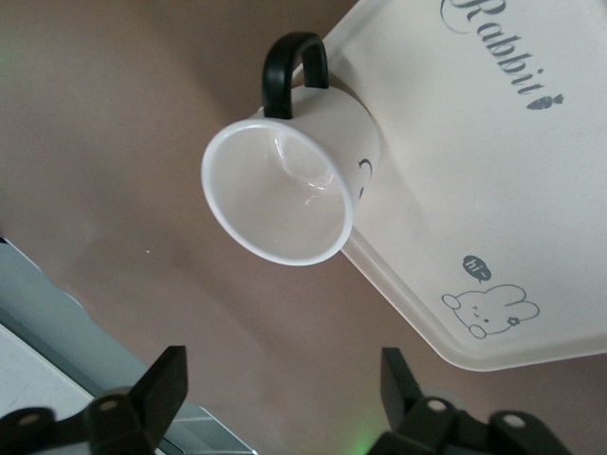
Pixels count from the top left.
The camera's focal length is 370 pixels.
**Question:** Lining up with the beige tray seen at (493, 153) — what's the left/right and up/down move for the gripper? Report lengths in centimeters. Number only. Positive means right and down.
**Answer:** [13.0, -10.6]

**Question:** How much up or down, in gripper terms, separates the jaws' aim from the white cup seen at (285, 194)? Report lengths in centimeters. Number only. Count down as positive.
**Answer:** -8.0

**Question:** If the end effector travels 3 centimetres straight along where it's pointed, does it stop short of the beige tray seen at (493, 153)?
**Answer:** yes

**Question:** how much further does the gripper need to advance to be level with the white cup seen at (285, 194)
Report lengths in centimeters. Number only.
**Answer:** 11.4

